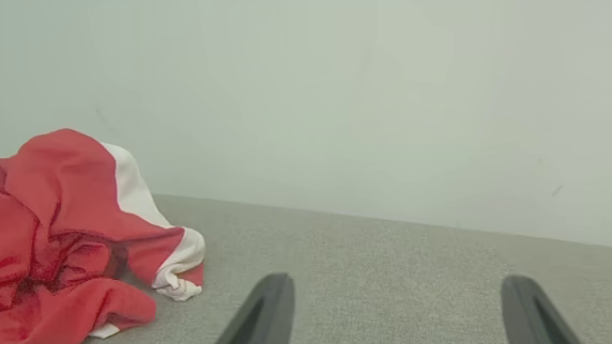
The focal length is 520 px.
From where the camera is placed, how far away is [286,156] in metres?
0.684

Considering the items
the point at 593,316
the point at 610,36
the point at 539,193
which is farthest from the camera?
the point at 539,193

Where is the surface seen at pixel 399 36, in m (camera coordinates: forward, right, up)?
(0.626, 0.111, 0.154)

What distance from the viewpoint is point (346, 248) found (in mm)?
417

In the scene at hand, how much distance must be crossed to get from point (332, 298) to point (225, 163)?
0.390 meters

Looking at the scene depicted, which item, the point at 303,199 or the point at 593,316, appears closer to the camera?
the point at 593,316

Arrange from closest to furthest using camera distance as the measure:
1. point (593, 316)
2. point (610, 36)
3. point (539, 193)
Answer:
point (593, 316) < point (610, 36) < point (539, 193)

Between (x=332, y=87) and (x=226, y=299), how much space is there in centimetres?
37.4

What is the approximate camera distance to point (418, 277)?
0.371 m

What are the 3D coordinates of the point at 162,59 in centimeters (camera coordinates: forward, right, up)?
(67.4, -16.5, 12.9)

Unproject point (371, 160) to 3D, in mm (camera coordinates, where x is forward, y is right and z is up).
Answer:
(669, 86, 14)

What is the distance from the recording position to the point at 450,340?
29.6 centimetres

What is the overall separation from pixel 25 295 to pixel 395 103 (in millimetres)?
458

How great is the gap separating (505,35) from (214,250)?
42.2cm

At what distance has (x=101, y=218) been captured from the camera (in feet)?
1.140

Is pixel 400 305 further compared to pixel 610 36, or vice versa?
pixel 610 36

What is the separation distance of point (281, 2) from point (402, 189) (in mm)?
260

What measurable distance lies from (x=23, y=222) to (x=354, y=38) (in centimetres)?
42.5

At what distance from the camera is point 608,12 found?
585mm

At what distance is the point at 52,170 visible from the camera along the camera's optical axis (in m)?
0.367

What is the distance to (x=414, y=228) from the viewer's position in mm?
470

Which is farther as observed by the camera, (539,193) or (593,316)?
(539,193)

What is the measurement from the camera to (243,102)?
0.673 metres
